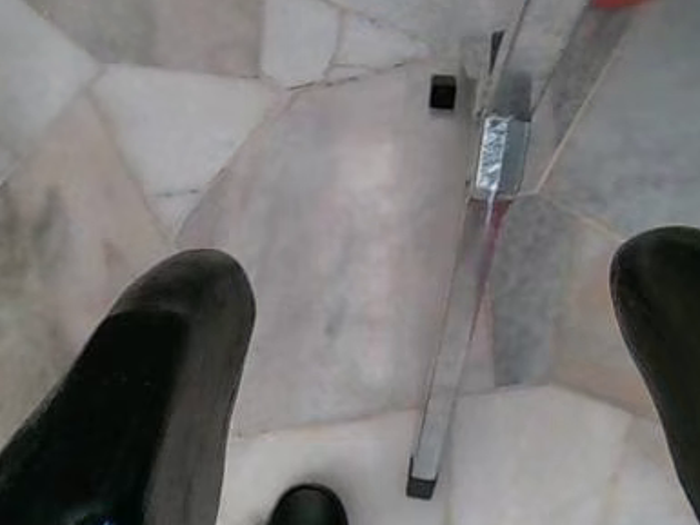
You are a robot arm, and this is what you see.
1. Guess how far the rack leg seen at [499, 142] is from the lens. A rough figure will do.
about 33 cm
2. What's the depth to the marble floor seen at [335, 197]? A rough figure will do.
about 69 cm
3. I want to know how far the spot at pixel [493, 451] is from the camera. A rough figure will do.
about 64 cm
